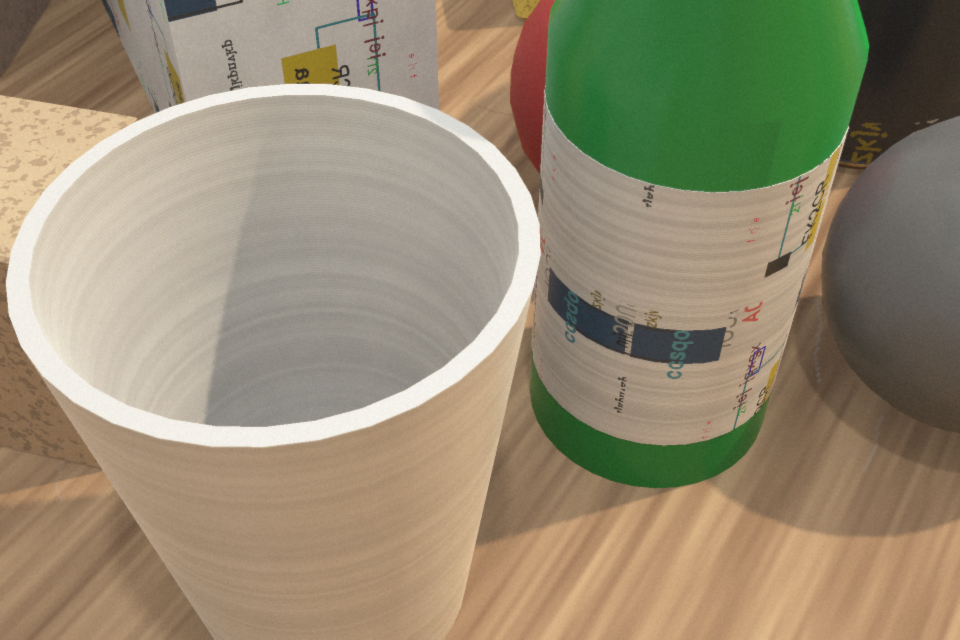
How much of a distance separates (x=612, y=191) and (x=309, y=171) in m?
0.051

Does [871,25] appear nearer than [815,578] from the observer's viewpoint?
No

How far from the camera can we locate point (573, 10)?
0.184 metres

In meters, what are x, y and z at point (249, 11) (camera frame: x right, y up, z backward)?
(-0.050, 0.067, -0.252)

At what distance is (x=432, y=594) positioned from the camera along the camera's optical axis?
0.193m

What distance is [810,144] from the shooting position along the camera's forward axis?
0.182 m

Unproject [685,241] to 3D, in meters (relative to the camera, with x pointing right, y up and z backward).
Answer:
(0.034, 0.013, -0.191)

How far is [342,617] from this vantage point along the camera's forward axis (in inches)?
7.13

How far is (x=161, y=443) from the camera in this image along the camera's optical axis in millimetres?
139

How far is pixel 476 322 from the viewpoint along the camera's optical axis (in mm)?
192

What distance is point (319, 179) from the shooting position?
0.196 m

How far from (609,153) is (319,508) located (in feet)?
0.245

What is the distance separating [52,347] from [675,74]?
0.097 meters

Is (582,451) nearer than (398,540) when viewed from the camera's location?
No

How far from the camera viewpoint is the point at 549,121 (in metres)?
0.199

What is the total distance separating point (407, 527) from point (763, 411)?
105mm

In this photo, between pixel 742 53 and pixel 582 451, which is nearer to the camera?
pixel 742 53

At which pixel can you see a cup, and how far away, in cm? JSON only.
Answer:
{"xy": [284, 321], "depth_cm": 21.4}
